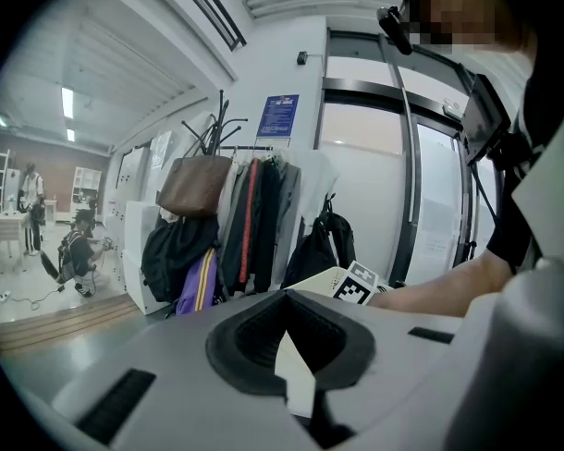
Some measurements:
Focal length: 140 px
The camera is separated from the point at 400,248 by 0.992 meters.
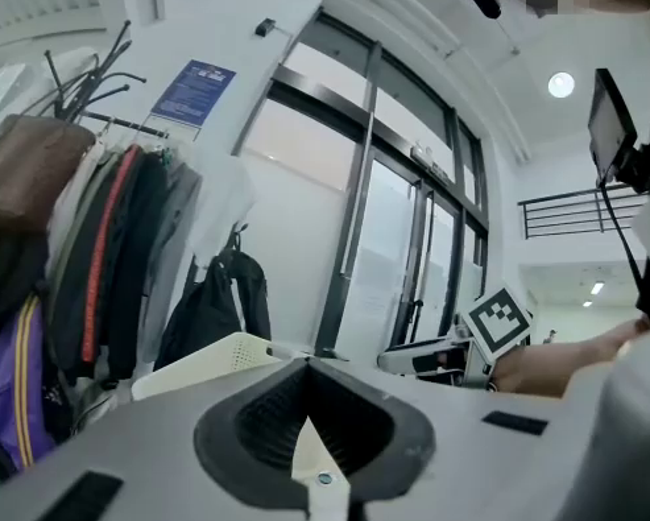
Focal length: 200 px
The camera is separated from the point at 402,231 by 1.811 meters.
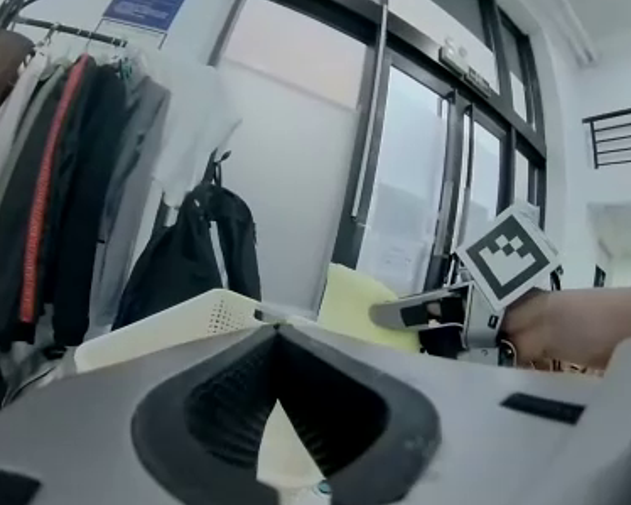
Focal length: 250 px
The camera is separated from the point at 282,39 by 1.145 meters.
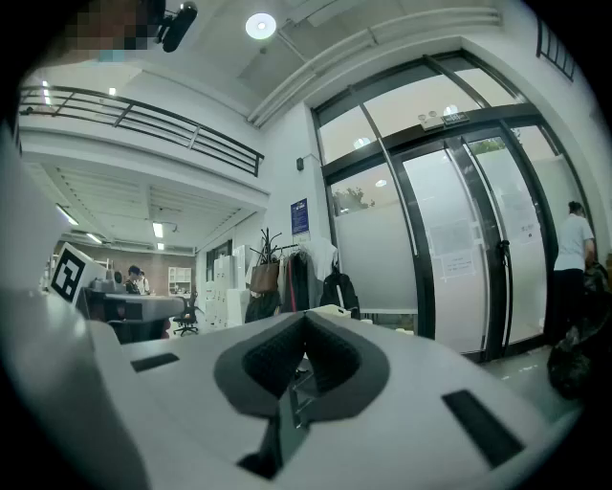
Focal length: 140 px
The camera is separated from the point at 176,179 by 1.338 meters.
